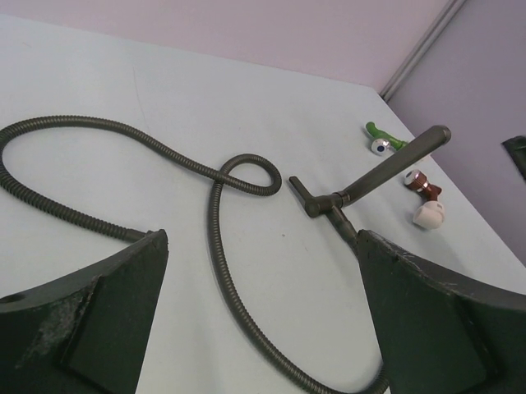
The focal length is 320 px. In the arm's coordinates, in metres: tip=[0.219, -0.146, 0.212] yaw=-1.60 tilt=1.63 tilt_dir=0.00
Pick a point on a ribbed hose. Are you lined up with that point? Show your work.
Ribbed hose: pixel (11, 131)
Where the gripper would land if lowered vertically: (176, 363)
Error right in the picture ≈ -0.230 m
Error up in the picture ≈ 0.215 m
Picture right, in the arm's axes = (cos(yaw), sin(yaw)) = (cos(-1.60), sin(-1.60)) = (-0.029, -1.000)
Picture up, in the arm's axes = (-sin(yaw), cos(yaw)) = (1.000, -0.029)
Move = error right × picture right + error up × picture up = -0.230 × (-0.029, -1.000) + 0.215 × (1.000, -0.029) = (0.222, 0.224) m
Target = tip + move = (0.219, -0.146) + (0.222, 0.224) = (0.441, 0.078) m
Distance to move = √(0.222² + 0.224²) = 0.315 m
Lined up (within 0.02 m)? 0.315 ≥ 0.02, so no
